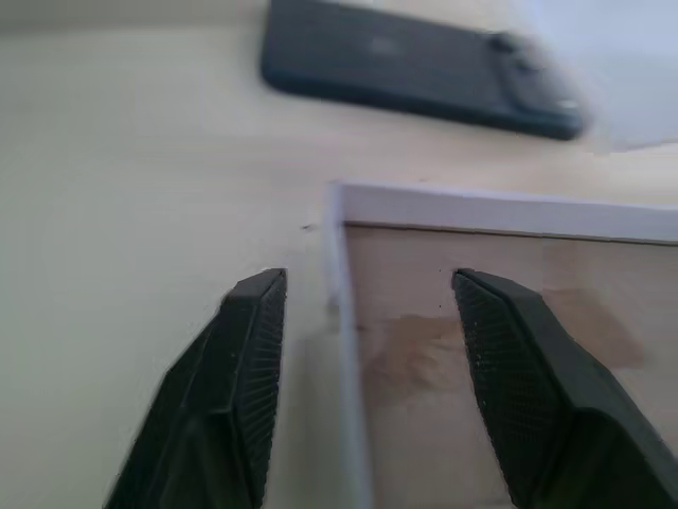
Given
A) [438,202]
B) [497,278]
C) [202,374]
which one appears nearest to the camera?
[202,374]

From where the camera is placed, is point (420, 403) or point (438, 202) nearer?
point (420, 403)

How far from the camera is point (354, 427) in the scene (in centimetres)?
8.2

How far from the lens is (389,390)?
0.10 m

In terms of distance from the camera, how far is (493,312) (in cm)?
7.8

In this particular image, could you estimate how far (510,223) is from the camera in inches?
6.03

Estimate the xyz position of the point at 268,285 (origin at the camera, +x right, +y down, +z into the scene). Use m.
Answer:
(-0.013, 0.006, 0.084)

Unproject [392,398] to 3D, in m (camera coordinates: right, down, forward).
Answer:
(0.014, 0.034, 0.099)

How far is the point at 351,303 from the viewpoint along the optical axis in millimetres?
120

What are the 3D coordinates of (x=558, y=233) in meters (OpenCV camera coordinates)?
(0.087, -0.008, 0.161)

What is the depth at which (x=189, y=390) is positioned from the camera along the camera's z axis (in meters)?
0.06

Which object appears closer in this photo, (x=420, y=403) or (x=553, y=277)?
(x=420, y=403)

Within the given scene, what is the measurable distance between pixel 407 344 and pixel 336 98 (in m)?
0.12

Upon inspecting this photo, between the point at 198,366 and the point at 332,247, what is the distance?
67mm

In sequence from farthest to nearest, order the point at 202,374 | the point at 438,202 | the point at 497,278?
the point at 438,202
the point at 497,278
the point at 202,374

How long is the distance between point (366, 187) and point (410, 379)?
0.06m

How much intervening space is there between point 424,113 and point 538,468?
0.544 ft

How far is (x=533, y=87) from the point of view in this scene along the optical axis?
0.715 ft

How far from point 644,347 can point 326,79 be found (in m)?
0.16

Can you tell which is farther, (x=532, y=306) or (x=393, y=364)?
(x=393, y=364)

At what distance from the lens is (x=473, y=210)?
14.7 centimetres

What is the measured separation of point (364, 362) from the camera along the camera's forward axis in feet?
0.35

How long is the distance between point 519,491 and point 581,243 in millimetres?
125
